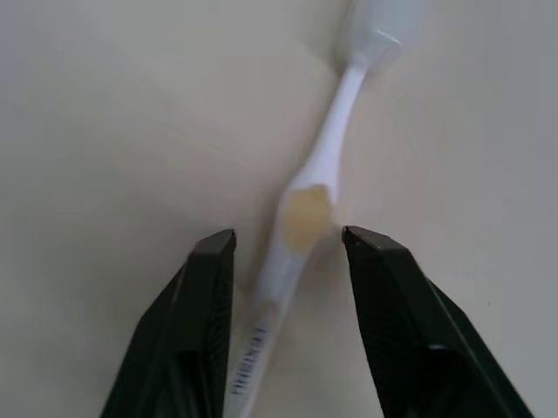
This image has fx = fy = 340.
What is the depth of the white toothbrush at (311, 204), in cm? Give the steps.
Real size ≈ 1.5 cm
Opposite edges: (283, 192), (332, 213)
Apparent size = √((332 - 283)² + (213 - 192)²) = 53 px
Distance from the camera = focal length · real size / apparent size = 340 · 1.5 / 53 = 9.6 cm
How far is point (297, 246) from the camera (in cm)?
9.8
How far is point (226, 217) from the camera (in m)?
0.10
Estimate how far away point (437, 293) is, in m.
0.07
